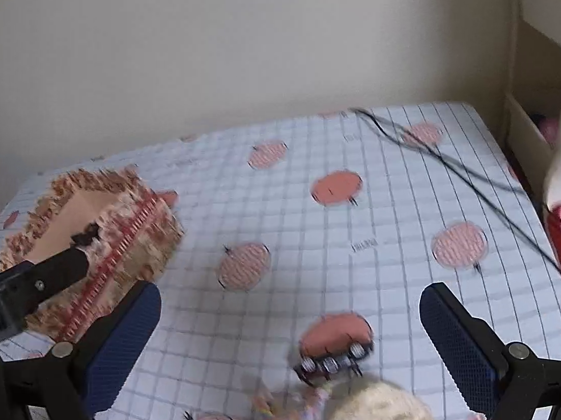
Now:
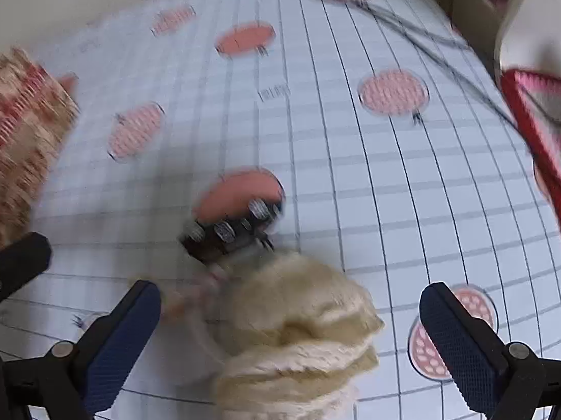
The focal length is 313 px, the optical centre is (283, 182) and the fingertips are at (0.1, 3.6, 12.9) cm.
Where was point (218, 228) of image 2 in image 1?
[325, 362]
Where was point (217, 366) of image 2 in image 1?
out of view
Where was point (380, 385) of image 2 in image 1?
out of view
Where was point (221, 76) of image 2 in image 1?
[318, 224]
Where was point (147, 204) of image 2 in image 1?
[260, 333]
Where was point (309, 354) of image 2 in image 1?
out of view
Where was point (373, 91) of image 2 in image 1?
[444, 246]
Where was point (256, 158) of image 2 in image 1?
[351, 304]
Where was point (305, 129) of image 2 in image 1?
[390, 281]
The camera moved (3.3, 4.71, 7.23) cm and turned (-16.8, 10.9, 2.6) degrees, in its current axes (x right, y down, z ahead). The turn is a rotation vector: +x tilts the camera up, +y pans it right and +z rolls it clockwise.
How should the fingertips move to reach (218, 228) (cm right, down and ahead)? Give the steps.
Match in image 1: (325, 362)
Lens distortion: too large to triangulate
Depth by eye ≈ 19.3 cm
Right of the camera = (x - centre x) * depth / focal length = (218 - 283) * 19.3 / 313 = -4.0 cm
Down from the camera = (y - centre y) * depth / focal length = (228 - 182) * 19.3 / 313 = 2.8 cm
Offset = (right, down, depth) - fingertips = (-4.0, 2.8, 19.3) - (0.1, 3.6, 12.9) = (-4.1, -0.8, 6.4) cm
Between the fingers? no
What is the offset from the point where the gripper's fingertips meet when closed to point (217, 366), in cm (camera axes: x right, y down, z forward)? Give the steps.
Match in image 1: out of view, so can't triangulate
Depth by eye ≈ 16.6 cm
Right of the camera ≈ -4.1 cm
Down from the camera ≈ 11.4 cm
Offset = (right, down, depth) - fingertips = (-4.1, 11.4, 16.6) - (0.1, 3.6, 12.9) = (-4.2, 7.8, 3.7) cm
Between the fingers? no
